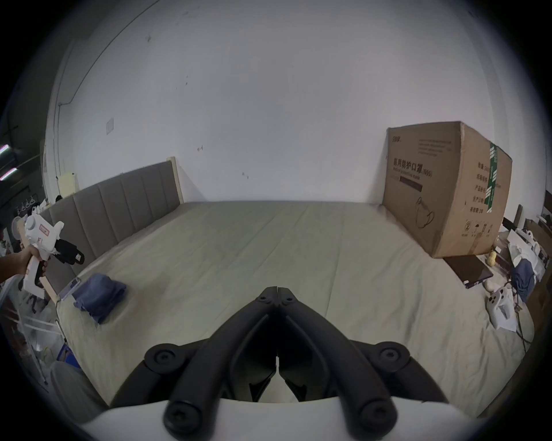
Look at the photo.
Input: Judging from the image, how far is pixel (331,224) from pixel (372,259)? Give it in cm. Reply in plain English.
Output: The distance of pixel (331,224) from pixel (372,259) is about 27.2 centimeters.
Input: What is the true 3D distance from pixel (288,219) to pixel (350,237)? Give it in cm. Reply in plain English.
Output: The distance of pixel (288,219) from pixel (350,237) is about 30.0 centimeters.
Input: Could you figure out which of pixel (331,224) and pixel (322,193) is farther away? Reply in plain English.
Output: Of the two, pixel (331,224) and pixel (322,193), the farther is pixel (322,193).
Input: Pick the farther one: pixel (270,176) or pixel (372,259). Reply in plain English.
Output: Comparing pixel (372,259) and pixel (270,176), the more distant object is pixel (270,176).
Input: From the camera, how far is pixel (350,237)? Give it in cm. Reply in plain English.
Output: The z-distance from the camera to pixel (350,237) is 60.2 centimeters.
Input: What depth does the camera see pixel (288,219) at? Give it in cm. Reply in plain English.
Output: From the lens, pixel (288,219) is about 77.4 centimeters away.
Input: Pixel (342,239) to pixel (322,193), how far? Give it in cm. Reply in plain English.
Output: A string stretched from pixel (342,239) to pixel (322,193) would measure 49.3 centimeters.
Input: 40 centimeters: is pixel (342,239) farther than that from the camera? (yes/no)
Output: yes
